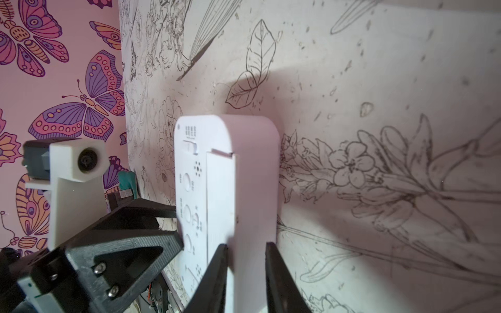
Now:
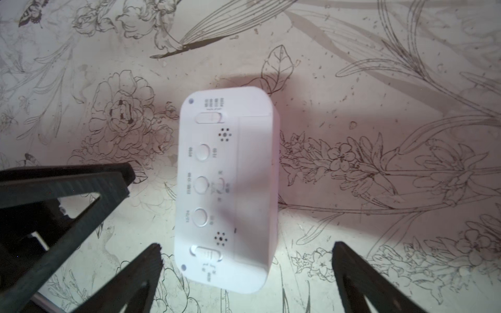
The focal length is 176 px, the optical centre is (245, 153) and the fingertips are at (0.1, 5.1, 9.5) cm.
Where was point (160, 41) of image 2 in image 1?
[179, 63]
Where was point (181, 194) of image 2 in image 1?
[178, 216]
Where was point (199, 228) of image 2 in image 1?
[188, 252]
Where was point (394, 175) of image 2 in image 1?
[465, 201]
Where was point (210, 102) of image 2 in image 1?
[188, 130]
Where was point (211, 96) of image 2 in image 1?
[189, 123]
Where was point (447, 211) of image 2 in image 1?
out of view
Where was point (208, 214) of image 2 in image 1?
[191, 243]
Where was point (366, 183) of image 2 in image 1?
[400, 210]
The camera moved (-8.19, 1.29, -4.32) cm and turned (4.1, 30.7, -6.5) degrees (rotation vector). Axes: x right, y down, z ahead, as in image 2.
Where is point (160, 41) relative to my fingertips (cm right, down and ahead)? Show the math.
Same point in image 1: (179, 63)
Lens distortion: small
With the camera's turn undone = (179, 63) rotated by (-4.1, -30.7, 6.5) degrees = (52, 27)
Shift in x = 52 − 160 = -108 px
Pixels from centre = 52 − 245 = -193 px
Depth = (focal length × move right − pixels from centre × move ahead) / shift = (176 × (-8.19) − (-193) × (-4.32)) / (-108) = (-1441.44 − 833.76) / (-108) = -2275.2 / (-108) = 21.1 cm
Right of the camera ≈ -10.2 cm
Down from the camera ≈ -12.6 cm
From the fingertips = (right, down, depth) − fingertips = (-10.2, -12.6, 21.1) − (0.1, 5.1, 9.5) = (-10.3, -17.7, 11.6) cm
Is that point where the fingertips would close? no
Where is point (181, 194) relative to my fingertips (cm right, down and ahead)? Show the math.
Same point in image 1: (178, 216)
Lens distortion: small
With the camera's turn undone = (178, 216) rotated by (-4.1, -30.7, 6.5) degrees = (2, 249)
Shift in x = 2 − 181 = -179 px
Pixels from centre = 2 − 245 = -243 px
Depth = (focal length × move right − pixels from centre × move ahead) / shift = (176 × (-8.19) − (-243) × (-4.32)) / (-179) = (-1441.44 − 1049.76) / (-179) = -2491.2 / (-179) = 13.9 cm
Right of the camera ≈ -5.1 cm
Down from the camera ≈ 3.0 cm
From the fingertips = (right, down, depth) − fingertips = (-5.1, 3.0, 13.9) − (0.1, 5.1, 9.5) = (-5.2, -2.1, 4.4) cm
Is that point where the fingertips would close? no
